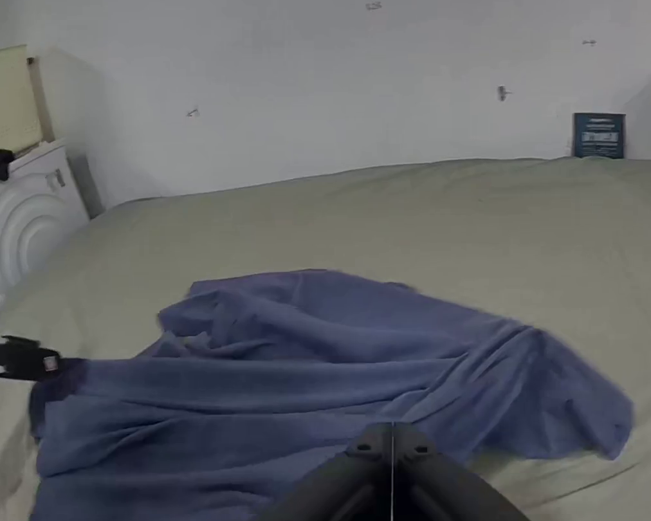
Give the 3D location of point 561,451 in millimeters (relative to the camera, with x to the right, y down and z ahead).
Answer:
(180, 153, 220)

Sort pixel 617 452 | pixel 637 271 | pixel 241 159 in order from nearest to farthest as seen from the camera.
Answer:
pixel 617 452, pixel 637 271, pixel 241 159

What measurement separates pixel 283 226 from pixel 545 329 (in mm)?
533

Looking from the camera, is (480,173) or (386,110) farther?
(386,110)

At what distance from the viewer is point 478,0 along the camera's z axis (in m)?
0.75

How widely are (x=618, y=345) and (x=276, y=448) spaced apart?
0.35 m

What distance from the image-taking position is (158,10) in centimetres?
97.5

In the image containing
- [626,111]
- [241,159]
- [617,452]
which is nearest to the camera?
[617,452]

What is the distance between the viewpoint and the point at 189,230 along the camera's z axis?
84.7 cm

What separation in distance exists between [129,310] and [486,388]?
22.00 inches

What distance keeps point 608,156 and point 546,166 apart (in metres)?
0.31

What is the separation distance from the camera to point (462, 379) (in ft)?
0.82

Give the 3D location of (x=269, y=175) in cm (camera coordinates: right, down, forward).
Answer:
(-18.8, -27.3, 117.3)

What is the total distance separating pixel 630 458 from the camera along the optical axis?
0.626 ft

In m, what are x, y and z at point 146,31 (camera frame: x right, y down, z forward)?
(-0.650, -0.768, 1.020)

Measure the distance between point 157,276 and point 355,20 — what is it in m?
0.81

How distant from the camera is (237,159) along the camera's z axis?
117.3 cm

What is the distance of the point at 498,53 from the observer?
81.0 centimetres

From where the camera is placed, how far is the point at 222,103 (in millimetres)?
1091

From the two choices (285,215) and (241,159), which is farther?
(241,159)

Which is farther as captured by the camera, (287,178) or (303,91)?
(287,178)

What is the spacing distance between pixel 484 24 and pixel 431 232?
666mm

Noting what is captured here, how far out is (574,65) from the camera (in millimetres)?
756
